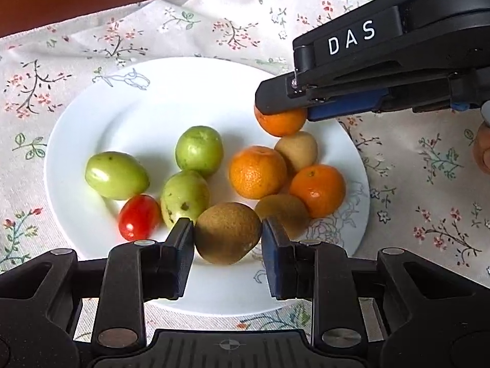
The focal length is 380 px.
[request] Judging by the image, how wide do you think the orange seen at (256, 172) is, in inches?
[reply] 1.3 in
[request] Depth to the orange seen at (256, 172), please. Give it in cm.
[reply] 21.3 cm
